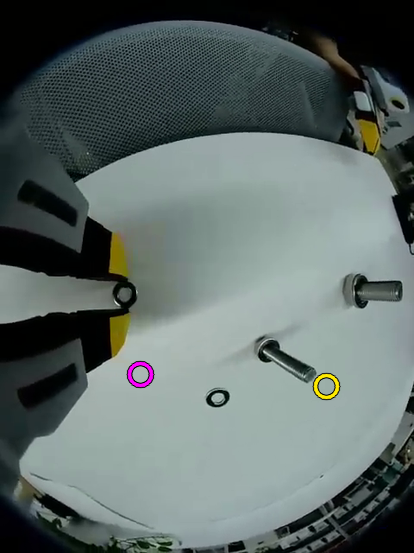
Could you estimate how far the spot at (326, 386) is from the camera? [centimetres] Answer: Approximately 14.7cm.
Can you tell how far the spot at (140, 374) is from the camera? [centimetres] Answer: Maybe 12.2cm.
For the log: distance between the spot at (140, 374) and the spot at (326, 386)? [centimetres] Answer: roughly 19.1cm
